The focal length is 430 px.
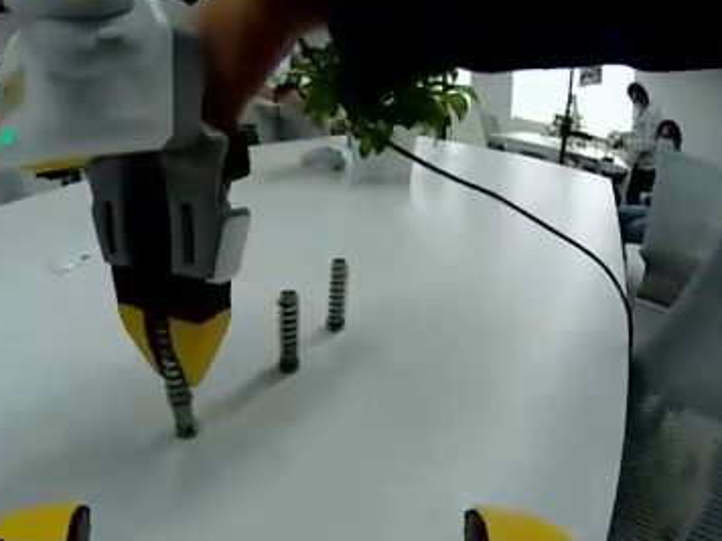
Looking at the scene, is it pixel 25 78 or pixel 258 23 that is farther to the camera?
pixel 258 23

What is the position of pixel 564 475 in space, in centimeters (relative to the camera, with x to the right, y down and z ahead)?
(13.0, 11.8, 22.0)

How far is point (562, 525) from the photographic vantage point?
0.186 meters

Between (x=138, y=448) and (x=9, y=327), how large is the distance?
0.233 metres

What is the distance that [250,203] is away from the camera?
71.8cm

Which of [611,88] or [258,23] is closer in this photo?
[258,23]

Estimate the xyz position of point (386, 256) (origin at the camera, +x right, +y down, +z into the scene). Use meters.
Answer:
(0.031, -0.017, 0.517)

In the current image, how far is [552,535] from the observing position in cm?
8.8

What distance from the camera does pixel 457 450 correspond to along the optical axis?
23.7 centimetres

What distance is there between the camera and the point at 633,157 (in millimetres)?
2963

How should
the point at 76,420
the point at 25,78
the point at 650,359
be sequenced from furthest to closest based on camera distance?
the point at 650,359, the point at 76,420, the point at 25,78

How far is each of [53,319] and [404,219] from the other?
513 mm

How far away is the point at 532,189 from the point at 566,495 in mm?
984

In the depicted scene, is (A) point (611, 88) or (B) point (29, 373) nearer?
(B) point (29, 373)

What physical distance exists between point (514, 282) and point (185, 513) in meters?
0.415

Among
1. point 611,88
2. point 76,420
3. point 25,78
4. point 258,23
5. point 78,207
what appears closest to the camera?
point 25,78

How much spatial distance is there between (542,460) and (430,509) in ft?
0.278

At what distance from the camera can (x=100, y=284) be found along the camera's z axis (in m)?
0.399

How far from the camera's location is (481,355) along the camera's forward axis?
334 mm

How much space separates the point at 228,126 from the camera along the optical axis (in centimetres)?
16.4

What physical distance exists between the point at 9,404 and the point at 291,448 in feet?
0.680

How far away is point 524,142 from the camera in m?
3.165

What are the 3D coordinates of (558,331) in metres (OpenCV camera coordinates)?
(0.193, 0.053, 0.382)
